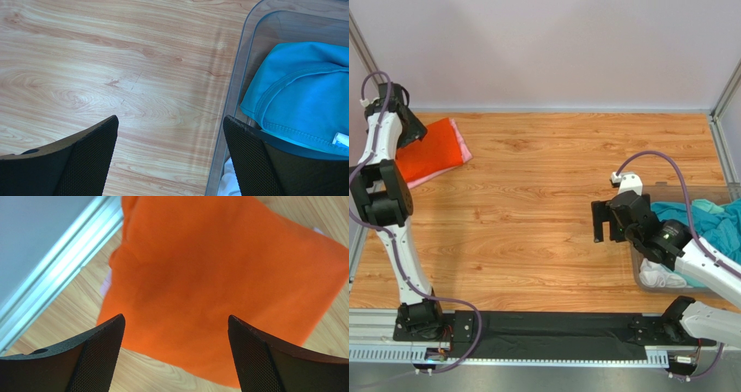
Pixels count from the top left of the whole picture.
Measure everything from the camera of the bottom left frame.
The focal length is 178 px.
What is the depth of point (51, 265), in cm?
21.6
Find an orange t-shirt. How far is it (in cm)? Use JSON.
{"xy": [213, 277], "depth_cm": 21.3}
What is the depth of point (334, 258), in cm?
21.1
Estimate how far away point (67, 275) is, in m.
0.220
